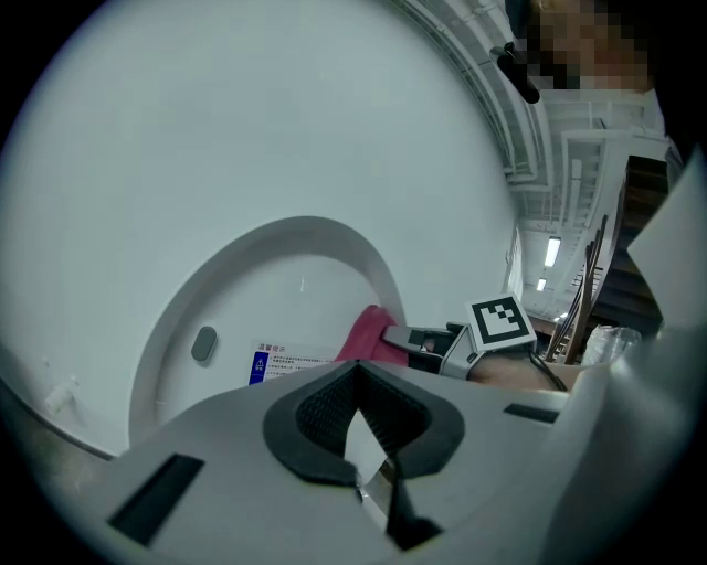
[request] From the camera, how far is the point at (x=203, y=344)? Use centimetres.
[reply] 12.7 centimeters
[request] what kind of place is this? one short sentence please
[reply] it's an indoor space with white pipes along the ceiling and a staircase off to the side.
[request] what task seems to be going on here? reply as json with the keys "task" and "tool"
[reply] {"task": "seems to be wiping a white surface", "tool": "pink cloth held in a gripper"}
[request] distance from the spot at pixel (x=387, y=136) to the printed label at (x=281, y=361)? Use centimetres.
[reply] 62.2 centimeters
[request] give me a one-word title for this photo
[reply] wiping
